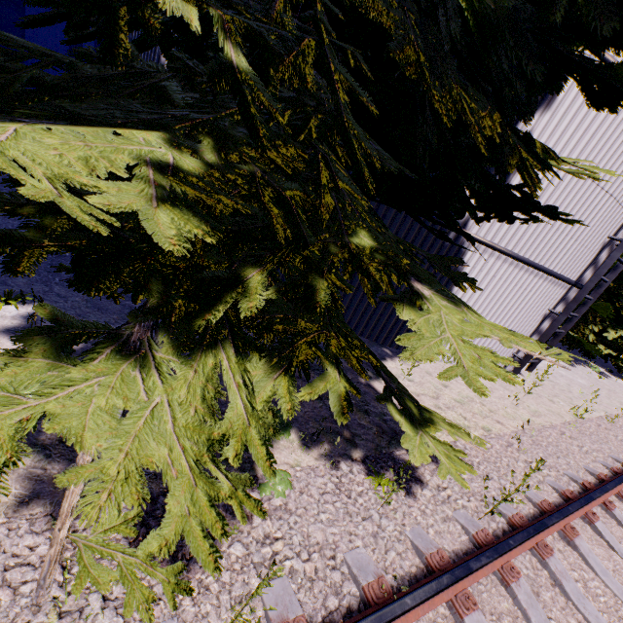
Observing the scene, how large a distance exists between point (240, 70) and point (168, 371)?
1877mm

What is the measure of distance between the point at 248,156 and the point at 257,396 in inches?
78.2

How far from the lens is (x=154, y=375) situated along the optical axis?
192cm

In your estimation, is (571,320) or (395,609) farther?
(571,320)

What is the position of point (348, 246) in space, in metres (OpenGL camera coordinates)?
(0.33, 0.57, -2.74)

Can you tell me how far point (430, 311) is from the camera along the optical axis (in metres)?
2.34

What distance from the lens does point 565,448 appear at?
5.96 metres

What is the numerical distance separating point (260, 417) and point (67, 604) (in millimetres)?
1477

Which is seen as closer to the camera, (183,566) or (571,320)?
(183,566)

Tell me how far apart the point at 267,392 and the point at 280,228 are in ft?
4.27

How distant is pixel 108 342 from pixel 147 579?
1.57 metres

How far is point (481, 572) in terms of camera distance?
9.34ft

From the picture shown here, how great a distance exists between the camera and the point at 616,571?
12.2 feet

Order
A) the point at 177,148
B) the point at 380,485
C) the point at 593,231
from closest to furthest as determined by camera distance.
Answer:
the point at 177,148
the point at 380,485
the point at 593,231

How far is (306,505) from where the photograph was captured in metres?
2.93

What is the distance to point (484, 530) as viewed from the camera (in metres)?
3.28

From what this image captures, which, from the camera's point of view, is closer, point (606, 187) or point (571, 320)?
point (606, 187)

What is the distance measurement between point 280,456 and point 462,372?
2.36 meters

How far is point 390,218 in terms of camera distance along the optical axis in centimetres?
580

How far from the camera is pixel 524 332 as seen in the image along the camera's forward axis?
7988 millimetres

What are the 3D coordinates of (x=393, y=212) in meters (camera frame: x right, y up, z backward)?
(1.52, 1.83, -5.76)

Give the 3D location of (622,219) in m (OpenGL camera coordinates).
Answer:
(6.88, 2.03, -6.89)

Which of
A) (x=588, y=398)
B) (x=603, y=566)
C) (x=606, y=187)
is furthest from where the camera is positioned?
(x=588, y=398)
